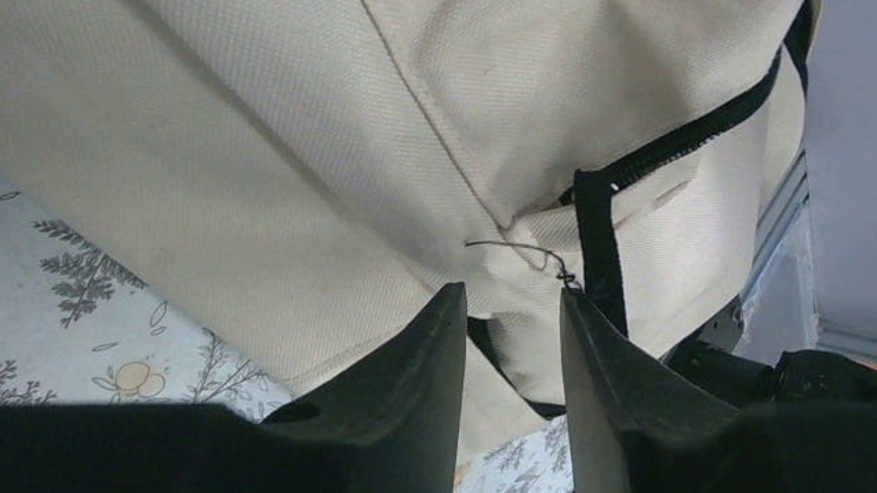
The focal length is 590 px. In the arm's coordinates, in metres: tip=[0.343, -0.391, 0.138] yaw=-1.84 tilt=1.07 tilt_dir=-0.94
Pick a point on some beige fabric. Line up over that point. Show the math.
Beige fabric: at (304, 84)
Going straight down, the gripper lands at: (419, 275)
Gap right in the image ≈ -0.051 m
Gap up in the image ≈ 0.048 m
Image right, in the arm's axes = (cos(yaw), sin(yaw)) = (cos(-1.84), sin(-1.84)) = (-0.266, -0.964)
Image up, in the arm's axes = (-sin(yaw), cos(yaw)) = (0.964, -0.266)
Move = gap right × image right + gap up × image up = -0.051 × (-0.266, -0.964) + 0.048 × (0.964, -0.266) = (0.060, 0.036) m
New position = tip + move = (0.343, -0.391) + (0.060, 0.036) = (0.403, -0.355) m
Distance to move = √(0.060² + 0.036²) = 0.070 m
Lined up already (within 0.02 m)? 0.070 ≥ 0.02, so no
